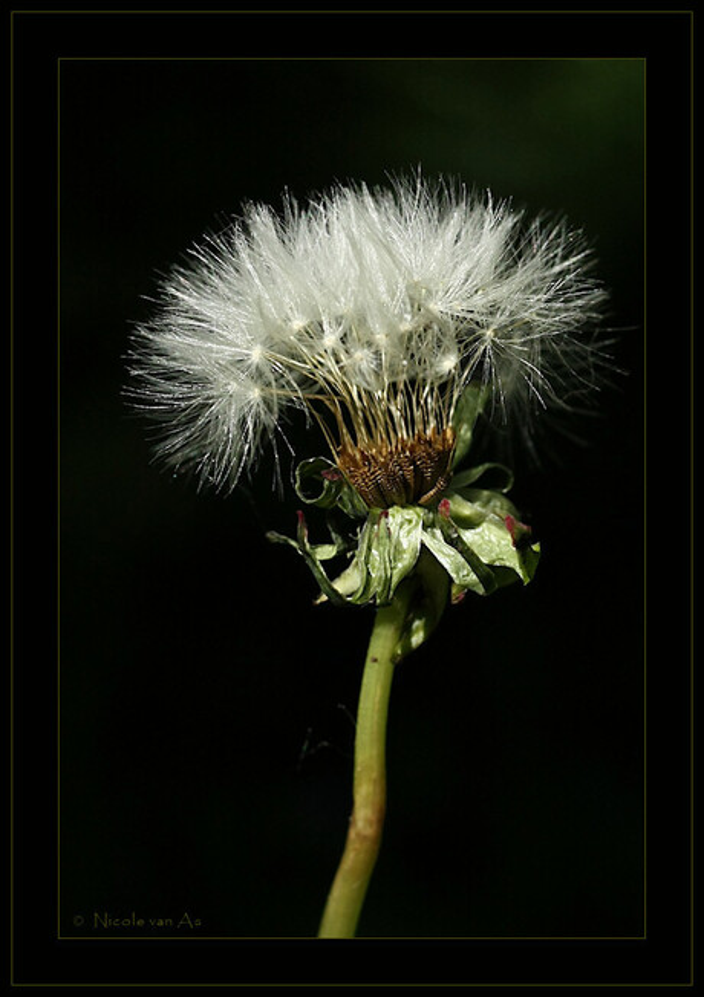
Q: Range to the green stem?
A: 0.126 m
